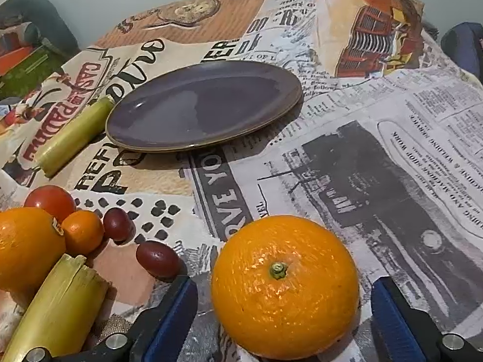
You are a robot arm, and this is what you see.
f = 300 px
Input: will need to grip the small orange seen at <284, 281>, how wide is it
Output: I'd say 62 mm.
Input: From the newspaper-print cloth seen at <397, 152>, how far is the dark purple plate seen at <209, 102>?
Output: Approximately 190 mm.
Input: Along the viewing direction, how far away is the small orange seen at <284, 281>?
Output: 112 mm, roughly.
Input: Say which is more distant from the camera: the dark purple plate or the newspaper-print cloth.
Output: That's the dark purple plate.
